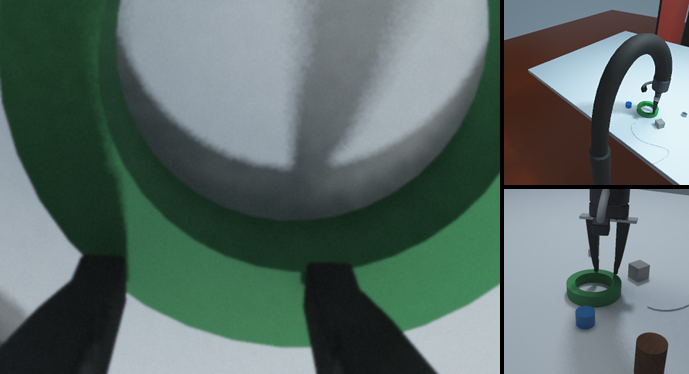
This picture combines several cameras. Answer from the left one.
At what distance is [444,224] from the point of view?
0.415 feet

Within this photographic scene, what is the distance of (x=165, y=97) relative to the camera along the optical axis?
5.42 inches

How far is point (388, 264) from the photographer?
12.8cm

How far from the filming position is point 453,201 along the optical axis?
130 millimetres

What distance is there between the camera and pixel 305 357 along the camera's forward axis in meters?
0.163

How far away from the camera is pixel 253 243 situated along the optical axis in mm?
136

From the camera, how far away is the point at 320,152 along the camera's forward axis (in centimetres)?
14.4

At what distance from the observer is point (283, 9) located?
0.435 feet

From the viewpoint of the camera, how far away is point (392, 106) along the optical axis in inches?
5.57
